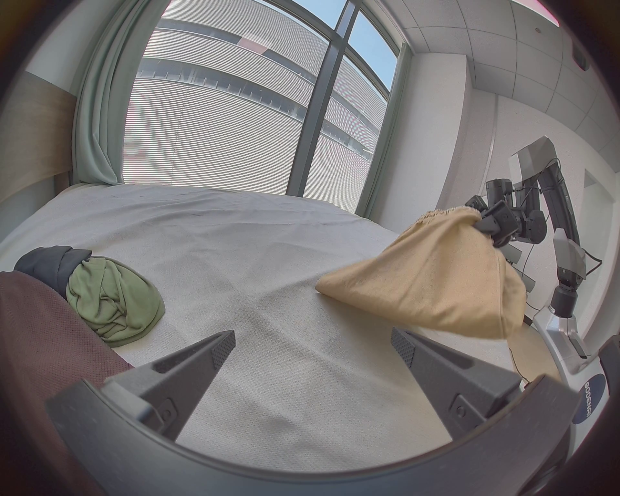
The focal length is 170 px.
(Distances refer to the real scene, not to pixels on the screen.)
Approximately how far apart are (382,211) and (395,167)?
56.7cm

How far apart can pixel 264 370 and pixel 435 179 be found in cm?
218.1

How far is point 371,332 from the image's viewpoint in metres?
0.223

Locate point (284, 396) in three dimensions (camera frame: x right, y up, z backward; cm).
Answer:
(-2.3, -13.6, -12.1)

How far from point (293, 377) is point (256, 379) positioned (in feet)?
0.122

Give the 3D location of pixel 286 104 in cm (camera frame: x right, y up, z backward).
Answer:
(-18.2, 115.0, -107.7)

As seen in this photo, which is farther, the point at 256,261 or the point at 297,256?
the point at 297,256

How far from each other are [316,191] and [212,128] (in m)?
1.038

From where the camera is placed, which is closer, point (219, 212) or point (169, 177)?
point (219, 212)

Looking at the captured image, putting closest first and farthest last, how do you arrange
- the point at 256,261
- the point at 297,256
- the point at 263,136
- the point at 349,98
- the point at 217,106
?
the point at 256,261
the point at 297,256
the point at 217,106
the point at 263,136
the point at 349,98

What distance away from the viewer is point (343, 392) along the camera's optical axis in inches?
5.39

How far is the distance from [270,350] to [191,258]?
0.210m

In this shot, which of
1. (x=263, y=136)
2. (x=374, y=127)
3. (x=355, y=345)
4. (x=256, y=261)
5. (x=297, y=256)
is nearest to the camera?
(x=355, y=345)

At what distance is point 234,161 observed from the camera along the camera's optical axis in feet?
3.439

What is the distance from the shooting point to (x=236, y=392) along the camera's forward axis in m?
0.112

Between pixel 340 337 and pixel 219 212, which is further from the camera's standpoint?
pixel 219 212

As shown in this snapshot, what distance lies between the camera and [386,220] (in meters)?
1.961

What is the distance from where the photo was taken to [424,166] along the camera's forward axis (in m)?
1.560

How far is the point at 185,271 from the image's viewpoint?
22.4 cm

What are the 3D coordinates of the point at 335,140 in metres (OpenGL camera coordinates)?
(0.243, 1.036, -1.423)

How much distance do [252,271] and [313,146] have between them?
1364 mm

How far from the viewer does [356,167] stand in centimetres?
174.2

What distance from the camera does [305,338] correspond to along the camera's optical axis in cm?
19.0
